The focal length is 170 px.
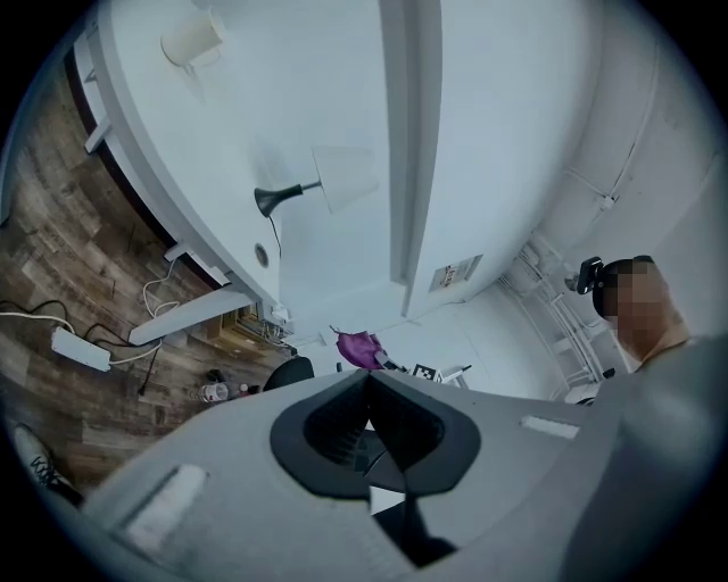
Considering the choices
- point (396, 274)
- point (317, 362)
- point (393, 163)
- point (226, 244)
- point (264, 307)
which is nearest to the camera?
point (226, 244)

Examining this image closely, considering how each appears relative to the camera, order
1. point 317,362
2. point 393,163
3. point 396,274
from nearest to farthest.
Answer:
point 393,163 → point 396,274 → point 317,362

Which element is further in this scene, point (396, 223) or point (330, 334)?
point (330, 334)

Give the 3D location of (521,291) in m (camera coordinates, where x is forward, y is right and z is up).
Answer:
(1.868, 2.089, -0.083)

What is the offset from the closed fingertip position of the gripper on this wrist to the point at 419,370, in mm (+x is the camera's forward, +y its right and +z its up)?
(271, 118, -150)

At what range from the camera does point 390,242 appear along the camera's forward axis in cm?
118.0

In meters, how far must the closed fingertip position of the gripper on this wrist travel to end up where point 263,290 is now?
0.354

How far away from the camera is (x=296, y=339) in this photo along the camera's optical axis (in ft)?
5.492

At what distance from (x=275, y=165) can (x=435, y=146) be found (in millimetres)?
689

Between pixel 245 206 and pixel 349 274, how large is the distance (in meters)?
0.984

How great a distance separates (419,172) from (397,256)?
0.644m

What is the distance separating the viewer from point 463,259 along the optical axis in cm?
139.7

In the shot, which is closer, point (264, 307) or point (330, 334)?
point (264, 307)

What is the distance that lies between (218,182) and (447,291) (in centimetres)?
200.7

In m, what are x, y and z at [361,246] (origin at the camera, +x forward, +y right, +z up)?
(1.124, -0.037, 0.262)

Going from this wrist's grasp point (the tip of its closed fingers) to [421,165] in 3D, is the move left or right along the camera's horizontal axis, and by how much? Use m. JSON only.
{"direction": "right", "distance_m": 0.267}

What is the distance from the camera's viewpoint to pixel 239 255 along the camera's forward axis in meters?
0.292

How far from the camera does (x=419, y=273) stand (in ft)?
4.340

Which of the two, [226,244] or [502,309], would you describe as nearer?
[226,244]

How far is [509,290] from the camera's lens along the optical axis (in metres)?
2.057

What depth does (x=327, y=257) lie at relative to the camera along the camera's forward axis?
1105mm

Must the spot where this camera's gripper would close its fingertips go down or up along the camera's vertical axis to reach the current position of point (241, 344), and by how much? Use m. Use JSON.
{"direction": "down", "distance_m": 0.350}

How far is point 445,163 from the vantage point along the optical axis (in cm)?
66.5

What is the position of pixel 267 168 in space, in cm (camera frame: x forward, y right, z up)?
(58.6, -41.6, 49.3)

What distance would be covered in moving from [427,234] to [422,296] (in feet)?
2.666

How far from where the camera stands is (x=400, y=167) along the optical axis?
77.5 cm

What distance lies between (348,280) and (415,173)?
2.906 ft
